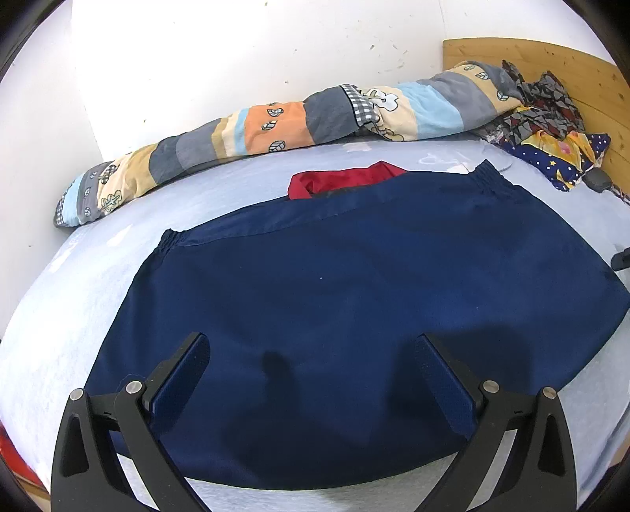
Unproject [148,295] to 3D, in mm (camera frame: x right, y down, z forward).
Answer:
(-178, 33, 217)

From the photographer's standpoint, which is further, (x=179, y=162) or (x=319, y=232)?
(x=179, y=162)

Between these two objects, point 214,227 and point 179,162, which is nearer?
point 214,227

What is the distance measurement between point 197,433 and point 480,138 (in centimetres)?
85.0

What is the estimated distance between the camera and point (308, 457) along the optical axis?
10.1 centimetres

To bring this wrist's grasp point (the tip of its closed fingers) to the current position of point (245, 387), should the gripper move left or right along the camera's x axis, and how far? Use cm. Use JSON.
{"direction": "left", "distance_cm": 4.4}

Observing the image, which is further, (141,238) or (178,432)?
(141,238)

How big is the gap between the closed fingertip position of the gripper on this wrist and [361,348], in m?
0.036

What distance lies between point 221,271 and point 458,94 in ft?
2.347

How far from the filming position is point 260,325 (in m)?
0.172

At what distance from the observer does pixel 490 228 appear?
206 mm

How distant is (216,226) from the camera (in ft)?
0.986

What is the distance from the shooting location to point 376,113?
492mm

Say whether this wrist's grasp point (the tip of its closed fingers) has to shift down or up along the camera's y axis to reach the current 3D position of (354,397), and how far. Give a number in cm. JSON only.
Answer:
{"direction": "down", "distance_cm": 4.1}

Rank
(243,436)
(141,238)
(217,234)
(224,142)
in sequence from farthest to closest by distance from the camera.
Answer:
(224,142)
(141,238)
(217,234)
(243,436)

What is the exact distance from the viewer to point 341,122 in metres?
0.519

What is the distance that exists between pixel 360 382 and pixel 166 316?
0.177 metres

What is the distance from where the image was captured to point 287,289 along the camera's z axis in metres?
0.192

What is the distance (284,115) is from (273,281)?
53.5cm

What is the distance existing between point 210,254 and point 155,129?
117.0 centimetres

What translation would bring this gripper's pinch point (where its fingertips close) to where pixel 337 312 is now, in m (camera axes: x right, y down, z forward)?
(0.017, -0.001, 0.035)

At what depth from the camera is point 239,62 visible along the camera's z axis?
78.2 centimetres

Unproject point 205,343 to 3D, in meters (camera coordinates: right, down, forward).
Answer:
(-0.053, 0.038, 0.106)

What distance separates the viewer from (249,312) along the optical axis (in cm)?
18.2

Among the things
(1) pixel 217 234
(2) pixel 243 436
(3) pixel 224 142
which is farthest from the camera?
(3) pixel 224 142

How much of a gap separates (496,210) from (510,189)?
84 millimetres

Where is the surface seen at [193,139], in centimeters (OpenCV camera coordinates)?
(-33.5, -34.8, 55.1)
